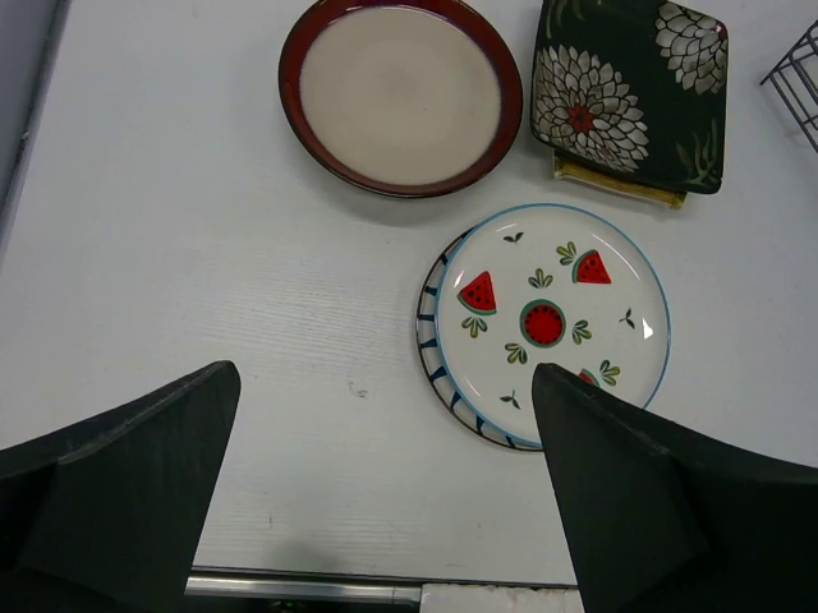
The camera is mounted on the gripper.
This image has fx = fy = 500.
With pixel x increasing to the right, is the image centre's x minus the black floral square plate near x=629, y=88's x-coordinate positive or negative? negative
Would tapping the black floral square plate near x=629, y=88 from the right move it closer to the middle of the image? yes
